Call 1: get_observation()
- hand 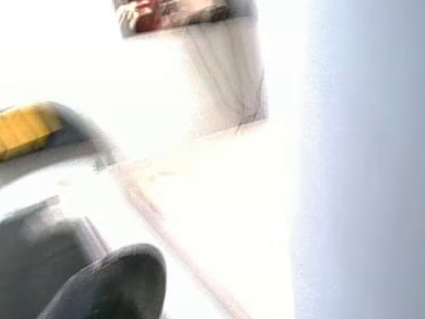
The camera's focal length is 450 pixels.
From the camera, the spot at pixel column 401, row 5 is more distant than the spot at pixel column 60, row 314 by 7 centimeters.
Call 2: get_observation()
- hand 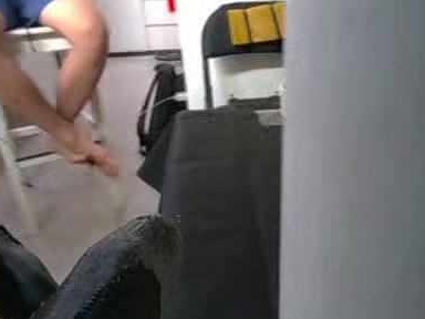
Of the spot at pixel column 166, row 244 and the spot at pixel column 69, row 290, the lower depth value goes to the spot at pixel column 69, row 290.
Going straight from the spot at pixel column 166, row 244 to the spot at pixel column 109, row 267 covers 2 centimeters.
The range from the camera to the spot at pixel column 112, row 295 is 7 centimeters.
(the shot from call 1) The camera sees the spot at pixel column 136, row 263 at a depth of 9 centimeters.
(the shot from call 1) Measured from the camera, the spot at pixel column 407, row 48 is 14 centimeters away.
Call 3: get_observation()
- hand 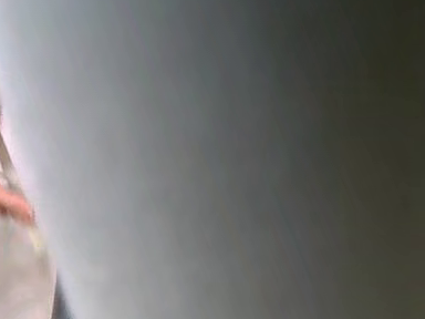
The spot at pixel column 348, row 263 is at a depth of 5 centimeters.
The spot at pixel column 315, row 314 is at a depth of 5 centimeters.
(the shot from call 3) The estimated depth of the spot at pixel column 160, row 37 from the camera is 5 centimeters.
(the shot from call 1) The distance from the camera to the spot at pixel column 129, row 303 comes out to 8 centimeters.
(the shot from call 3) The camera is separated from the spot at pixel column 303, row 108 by 5 centimeters.
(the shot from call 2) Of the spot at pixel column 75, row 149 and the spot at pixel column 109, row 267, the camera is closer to the spot at pixel column 109, row 267.
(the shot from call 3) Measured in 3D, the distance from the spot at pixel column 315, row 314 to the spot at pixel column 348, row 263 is 1 centimeter.
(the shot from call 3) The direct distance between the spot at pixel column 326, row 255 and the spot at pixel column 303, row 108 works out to 2 centimeters.
